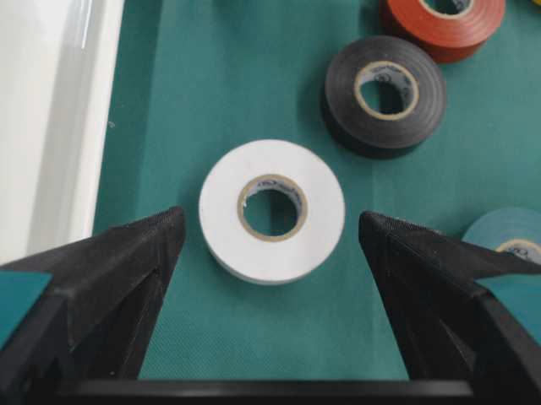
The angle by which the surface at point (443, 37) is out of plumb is 87 degrees.
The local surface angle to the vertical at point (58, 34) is 84 degrees.
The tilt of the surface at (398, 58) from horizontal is 4 degrees.
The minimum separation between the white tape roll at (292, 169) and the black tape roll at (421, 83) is 0.021 m.
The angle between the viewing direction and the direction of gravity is 17 degrees.
